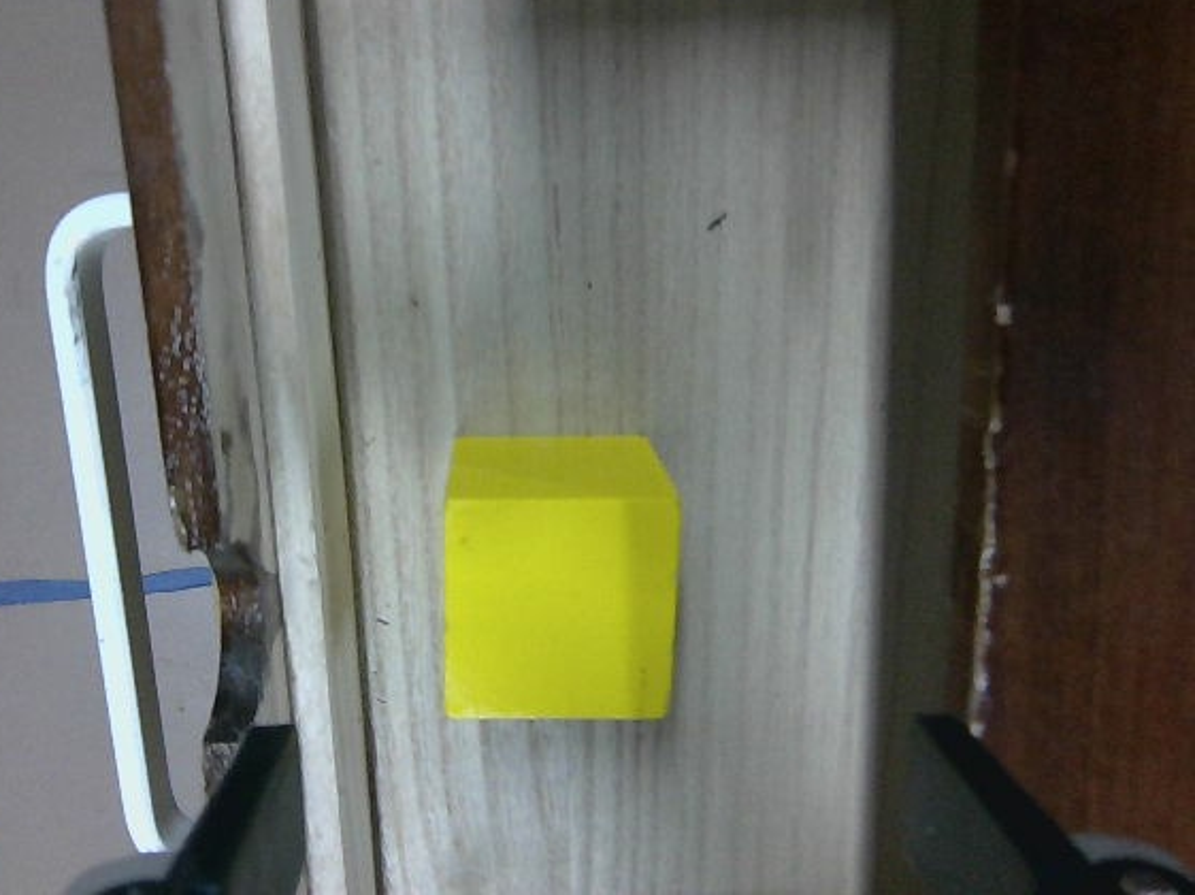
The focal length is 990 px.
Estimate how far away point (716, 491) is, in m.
0.25
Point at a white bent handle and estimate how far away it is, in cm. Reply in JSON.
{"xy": [156, 821], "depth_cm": 23.7}
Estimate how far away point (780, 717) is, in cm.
27.0
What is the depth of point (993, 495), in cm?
16.5
